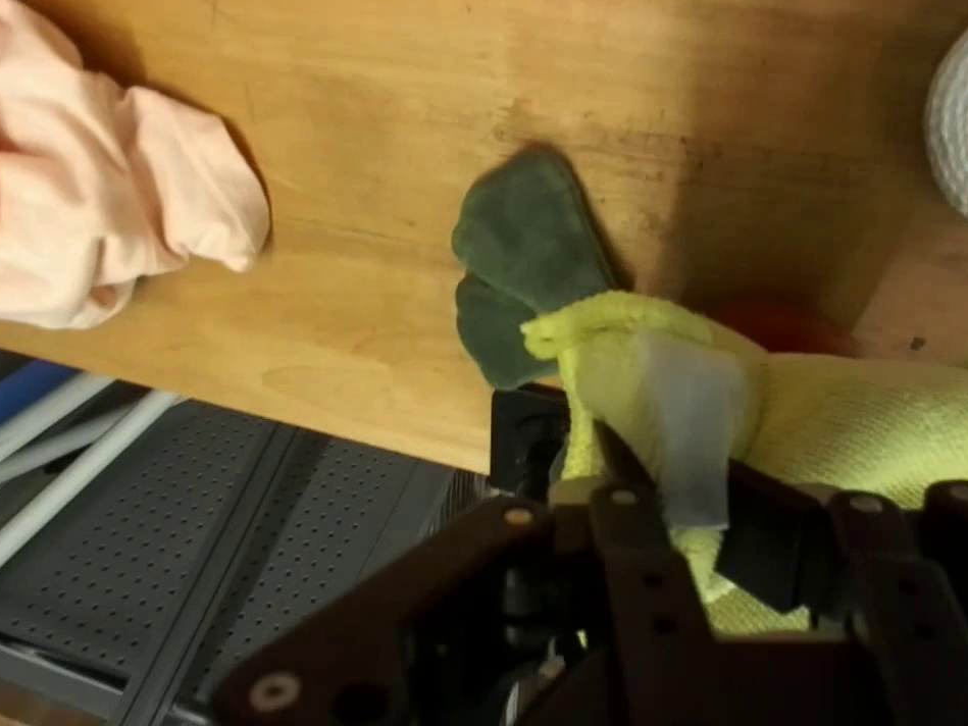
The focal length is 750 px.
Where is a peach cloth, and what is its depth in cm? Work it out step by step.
Position in the image: (57, 185)
Endpoints: (62, 33), (62, 328)
Apparent span = 328 − 33 = 295 px
Real span ≈ 13.2 cm
Depth = focal length × real span ÷ apparent span = 750 × 13.2 ÷ 295 = 33.6 cm
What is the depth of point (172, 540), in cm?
102.1
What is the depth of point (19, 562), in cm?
98.9
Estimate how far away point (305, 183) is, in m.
0.338
